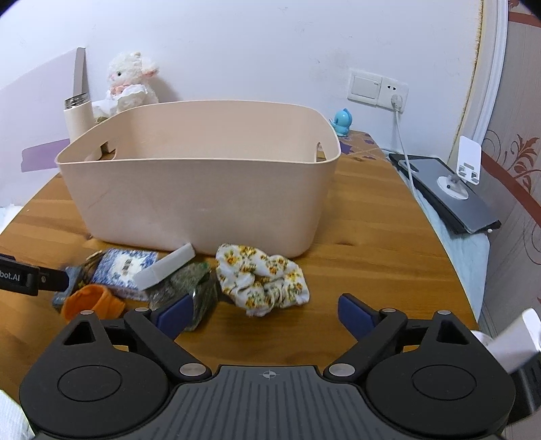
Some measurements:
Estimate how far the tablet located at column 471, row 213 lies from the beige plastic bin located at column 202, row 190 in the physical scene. 0.585 m
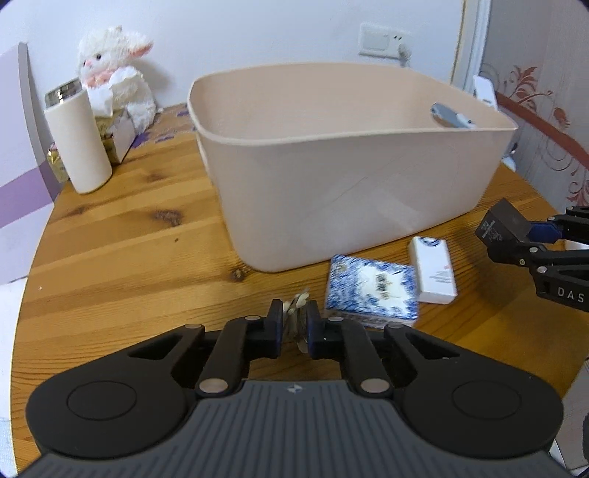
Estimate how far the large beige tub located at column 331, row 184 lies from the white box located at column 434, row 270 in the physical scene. 0.117 m
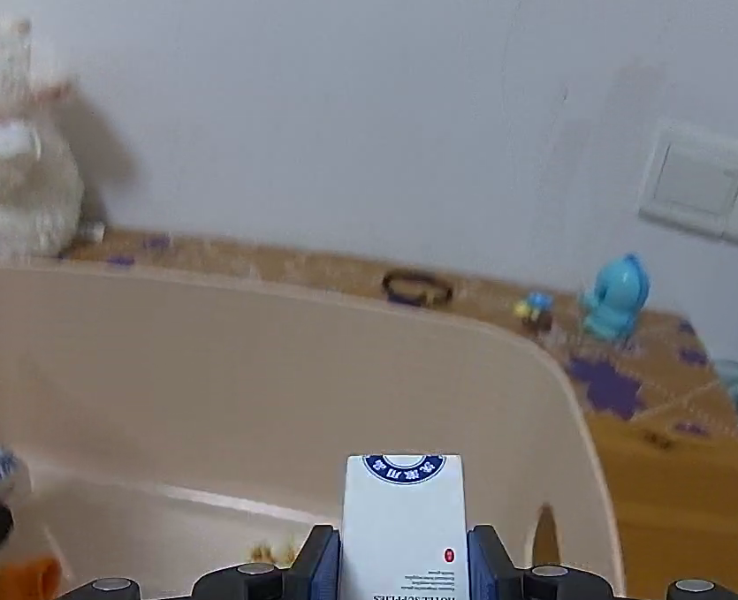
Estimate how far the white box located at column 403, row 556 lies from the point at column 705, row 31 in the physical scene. 0.520 m
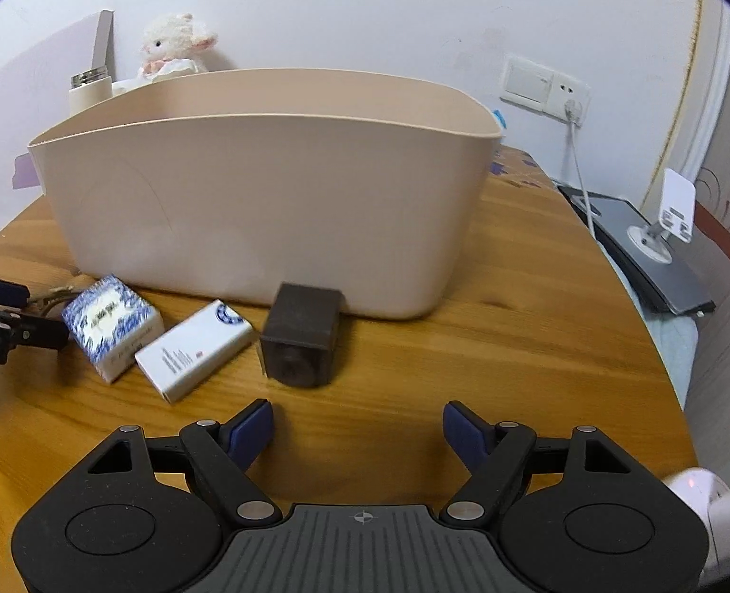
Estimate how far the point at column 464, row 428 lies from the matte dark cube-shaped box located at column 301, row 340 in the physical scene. 0.078 m
